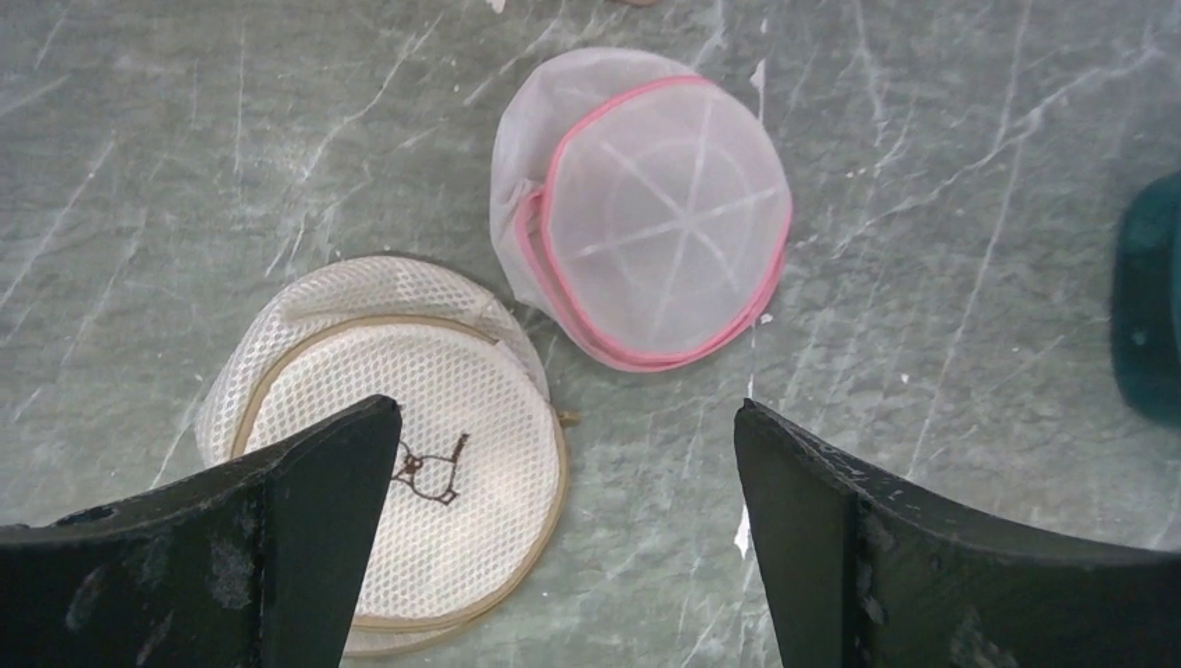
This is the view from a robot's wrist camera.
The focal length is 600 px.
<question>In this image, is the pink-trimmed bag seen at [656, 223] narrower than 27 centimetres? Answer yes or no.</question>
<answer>yes</answer>
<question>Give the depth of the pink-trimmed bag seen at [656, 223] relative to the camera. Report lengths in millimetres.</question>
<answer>roughly 327 millimetres</answer>
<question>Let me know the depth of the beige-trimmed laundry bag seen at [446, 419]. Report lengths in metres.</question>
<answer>roughly 0.312 metres</answer>
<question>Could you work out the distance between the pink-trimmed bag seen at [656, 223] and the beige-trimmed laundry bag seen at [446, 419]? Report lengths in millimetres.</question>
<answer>roughly 153 millimetres</answer>
